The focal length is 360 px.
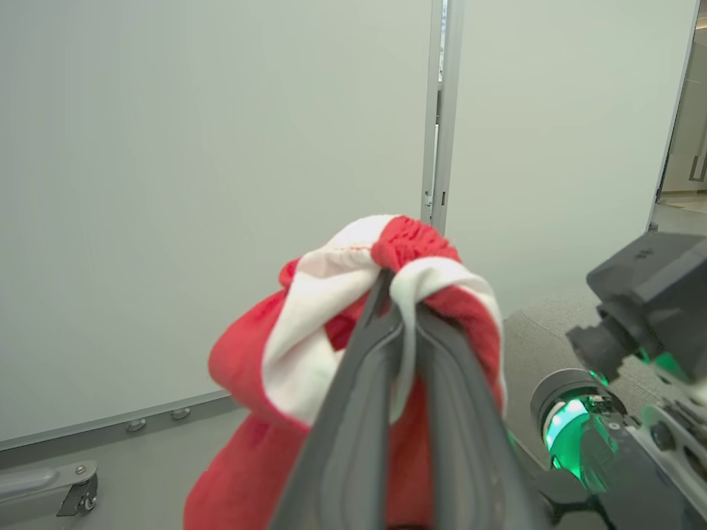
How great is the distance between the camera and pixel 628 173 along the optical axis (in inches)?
43.83

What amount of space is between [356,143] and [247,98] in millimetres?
228

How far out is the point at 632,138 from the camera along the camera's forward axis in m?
1.067

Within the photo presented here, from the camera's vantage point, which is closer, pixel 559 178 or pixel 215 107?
pixel 215 107

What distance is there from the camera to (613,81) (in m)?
0.960

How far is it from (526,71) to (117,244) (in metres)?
0.982

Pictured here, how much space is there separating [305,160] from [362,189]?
14.1 centimetres

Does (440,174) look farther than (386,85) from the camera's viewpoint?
Yes

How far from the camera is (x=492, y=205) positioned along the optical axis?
3.122ft

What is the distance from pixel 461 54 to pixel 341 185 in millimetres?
407

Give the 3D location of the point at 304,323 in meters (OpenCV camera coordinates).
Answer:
(-0.013, 0.016, 0.100)

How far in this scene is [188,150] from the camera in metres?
0.667

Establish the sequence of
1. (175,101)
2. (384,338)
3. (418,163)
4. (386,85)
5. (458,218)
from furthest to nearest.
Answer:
(458,218)
(418,163)
(386,85)
(175,101)
(384,338)

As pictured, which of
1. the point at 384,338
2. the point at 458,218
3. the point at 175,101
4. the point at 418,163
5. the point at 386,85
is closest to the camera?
the point at 384,338

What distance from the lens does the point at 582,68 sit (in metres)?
0.906

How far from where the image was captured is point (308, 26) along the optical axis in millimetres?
665

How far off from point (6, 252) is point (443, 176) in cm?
84.3

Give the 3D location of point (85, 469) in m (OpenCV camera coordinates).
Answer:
(-0.461, 0.353, 0.665)

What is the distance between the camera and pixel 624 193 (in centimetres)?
113.7

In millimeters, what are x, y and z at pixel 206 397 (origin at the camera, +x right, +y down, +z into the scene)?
(-319, 292, 838)

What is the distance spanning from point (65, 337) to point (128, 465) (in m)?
0.282

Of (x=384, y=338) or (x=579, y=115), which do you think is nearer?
(x=384, y=338)

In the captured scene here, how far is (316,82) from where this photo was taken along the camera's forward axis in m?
0.703
